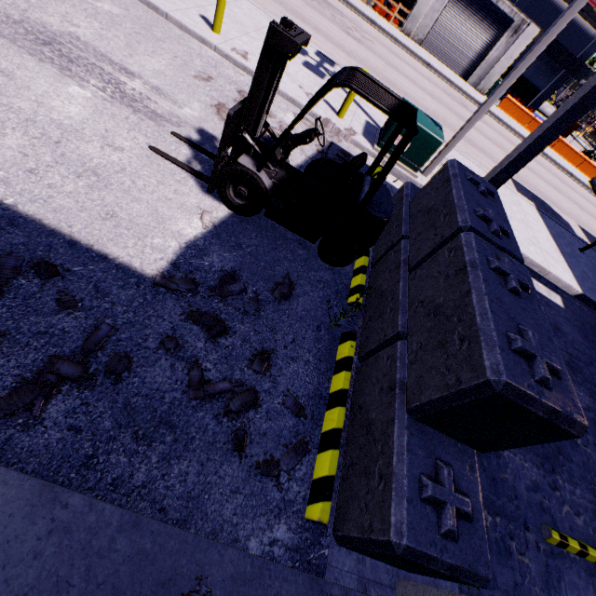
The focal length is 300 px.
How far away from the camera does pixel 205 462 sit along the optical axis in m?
2.68

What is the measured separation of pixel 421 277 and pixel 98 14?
7.94 metres

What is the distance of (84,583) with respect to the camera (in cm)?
176

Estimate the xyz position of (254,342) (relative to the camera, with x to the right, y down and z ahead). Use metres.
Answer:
(-0.52, 0.53, 3.55)

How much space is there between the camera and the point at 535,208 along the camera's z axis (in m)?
12.7

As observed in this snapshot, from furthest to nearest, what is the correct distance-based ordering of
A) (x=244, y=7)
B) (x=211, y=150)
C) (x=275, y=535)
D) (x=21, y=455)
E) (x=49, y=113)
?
(x=244, y=7)
(x=211, y=150)
(x=49, y=113)
(x=275, y=535)
(x=21, y=455)

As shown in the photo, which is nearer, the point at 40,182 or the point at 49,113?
the point at 40,182

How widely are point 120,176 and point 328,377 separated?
12.5 ft

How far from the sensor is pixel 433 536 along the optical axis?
2326mm

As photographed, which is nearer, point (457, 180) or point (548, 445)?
point (457, 180)

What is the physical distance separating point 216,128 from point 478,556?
681cm

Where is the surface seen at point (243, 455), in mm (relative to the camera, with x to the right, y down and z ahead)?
(-521, 1508, 2848)

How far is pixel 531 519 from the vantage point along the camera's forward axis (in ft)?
16.5

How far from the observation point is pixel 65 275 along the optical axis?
3.01 m

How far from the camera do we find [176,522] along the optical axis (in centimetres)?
238

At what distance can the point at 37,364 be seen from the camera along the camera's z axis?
2.53 m

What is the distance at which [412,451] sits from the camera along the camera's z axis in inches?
105

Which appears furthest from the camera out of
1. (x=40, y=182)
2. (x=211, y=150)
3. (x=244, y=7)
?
(x=244, y=7)

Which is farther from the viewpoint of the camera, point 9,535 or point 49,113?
point 49,113

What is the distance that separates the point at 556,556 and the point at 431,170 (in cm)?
870

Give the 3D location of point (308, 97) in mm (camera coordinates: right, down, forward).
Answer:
(288, -5403, 8023)

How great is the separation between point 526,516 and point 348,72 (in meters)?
7.30

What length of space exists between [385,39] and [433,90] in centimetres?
605
